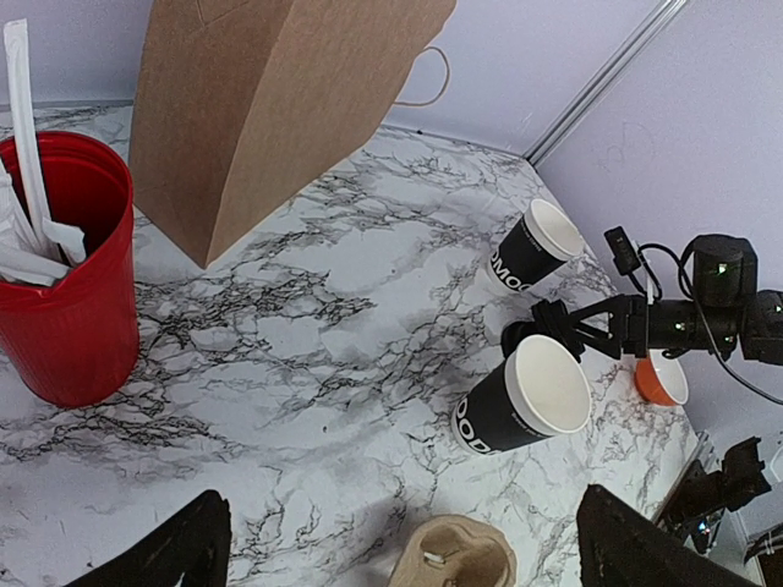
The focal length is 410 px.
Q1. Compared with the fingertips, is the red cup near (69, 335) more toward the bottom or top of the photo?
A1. top

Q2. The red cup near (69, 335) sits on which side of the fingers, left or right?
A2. left

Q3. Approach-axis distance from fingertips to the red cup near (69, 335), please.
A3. 0.076 m

